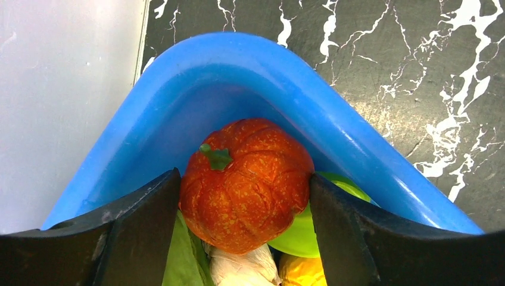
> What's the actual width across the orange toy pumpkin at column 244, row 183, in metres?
0.059
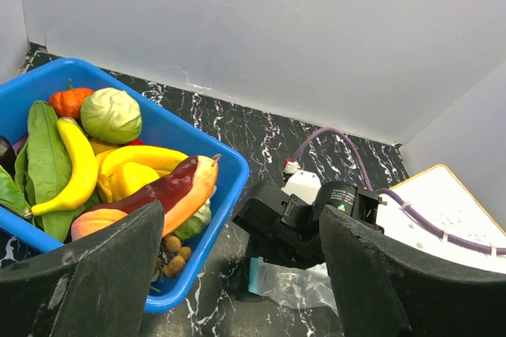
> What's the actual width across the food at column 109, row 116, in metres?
0.093
